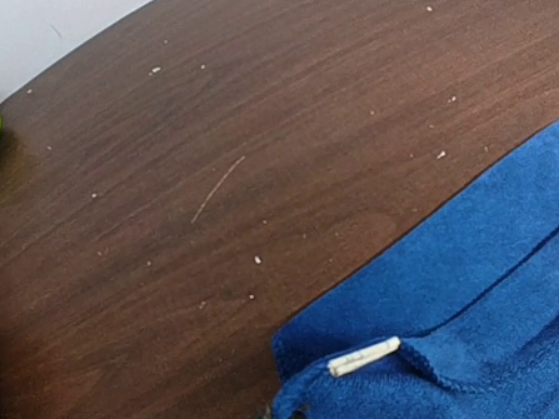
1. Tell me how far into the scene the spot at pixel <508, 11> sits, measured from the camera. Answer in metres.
Approx. 0.286m.
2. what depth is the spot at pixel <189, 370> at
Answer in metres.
Approx. 0.206m.
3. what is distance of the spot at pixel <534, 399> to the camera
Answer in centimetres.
Approx. 14.6cm.
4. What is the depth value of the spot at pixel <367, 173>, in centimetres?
Approx. 24.1cm.
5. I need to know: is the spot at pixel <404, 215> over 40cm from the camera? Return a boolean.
False
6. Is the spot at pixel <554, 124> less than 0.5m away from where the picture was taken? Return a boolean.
True
